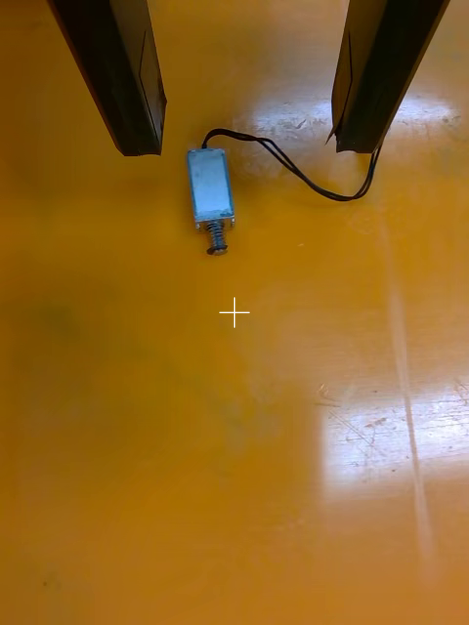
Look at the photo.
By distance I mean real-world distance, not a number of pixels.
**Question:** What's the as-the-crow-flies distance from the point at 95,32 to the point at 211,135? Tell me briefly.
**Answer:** 5.8 centimeters

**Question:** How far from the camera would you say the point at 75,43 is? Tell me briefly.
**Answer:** Estimated at 6.8 centimeters.

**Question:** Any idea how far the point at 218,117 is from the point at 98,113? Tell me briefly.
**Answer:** About 3.9 centimeters apart.

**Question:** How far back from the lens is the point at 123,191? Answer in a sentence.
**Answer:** It's 11.8 centimeters away.

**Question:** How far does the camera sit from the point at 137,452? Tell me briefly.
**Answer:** Depth: 10.3 centimeters.

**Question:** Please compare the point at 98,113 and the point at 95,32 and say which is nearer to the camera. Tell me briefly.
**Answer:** Closer: the point at 95,32

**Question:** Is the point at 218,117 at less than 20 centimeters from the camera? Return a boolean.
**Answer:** true

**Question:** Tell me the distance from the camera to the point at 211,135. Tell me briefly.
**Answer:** About 12.2 centimeters.

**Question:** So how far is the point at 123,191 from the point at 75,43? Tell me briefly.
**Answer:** Best guess: 5.1 centimeters.

